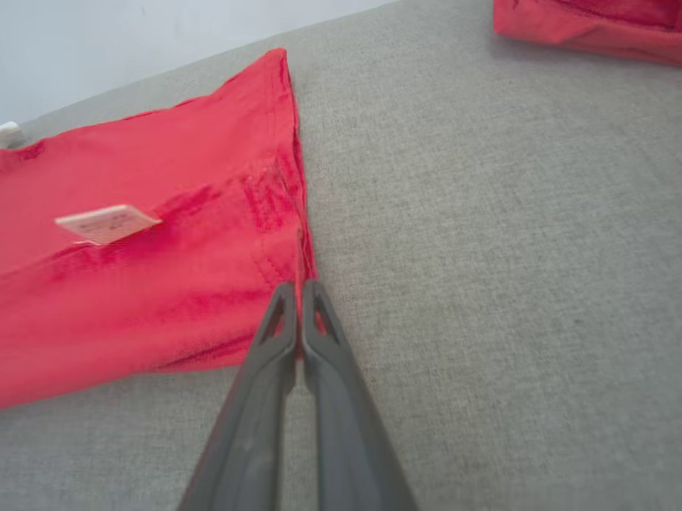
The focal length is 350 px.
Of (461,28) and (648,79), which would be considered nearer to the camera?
(648,79)

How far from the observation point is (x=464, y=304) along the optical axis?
0.450 ft

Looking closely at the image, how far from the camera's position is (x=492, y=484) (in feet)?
0.34

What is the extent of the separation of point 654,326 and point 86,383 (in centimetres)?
22.2

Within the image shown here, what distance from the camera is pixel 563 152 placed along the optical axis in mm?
173

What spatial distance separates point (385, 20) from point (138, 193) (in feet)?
0.80

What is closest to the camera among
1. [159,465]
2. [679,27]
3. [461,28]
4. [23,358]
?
[159,465]

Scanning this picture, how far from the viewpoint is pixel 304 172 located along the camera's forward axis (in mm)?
195

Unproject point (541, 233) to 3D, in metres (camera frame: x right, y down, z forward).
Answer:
(0.081, -0.009, 0.149)

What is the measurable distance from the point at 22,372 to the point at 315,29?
0.34m

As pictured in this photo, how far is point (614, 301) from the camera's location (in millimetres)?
129

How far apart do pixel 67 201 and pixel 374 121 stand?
0.20 meters

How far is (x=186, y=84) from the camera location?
30.8cm

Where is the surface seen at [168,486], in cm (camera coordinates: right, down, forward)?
(-6.3, 8.6, 11.7)

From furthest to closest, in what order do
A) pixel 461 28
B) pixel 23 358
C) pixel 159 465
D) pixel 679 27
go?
1. pixel 461 28
2. pixel 679 27
3. pixel 23 358
4. pixel 159 465

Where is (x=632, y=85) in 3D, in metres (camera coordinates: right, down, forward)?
(0.152, -0.088, 0.194)

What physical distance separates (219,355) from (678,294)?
0.17m

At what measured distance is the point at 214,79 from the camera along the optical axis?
0.995 feet

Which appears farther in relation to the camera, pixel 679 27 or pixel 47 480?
pixel 679 27

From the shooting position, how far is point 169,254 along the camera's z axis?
17.4cm

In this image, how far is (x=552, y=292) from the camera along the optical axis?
134mm

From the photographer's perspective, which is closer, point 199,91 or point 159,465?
point 159,465
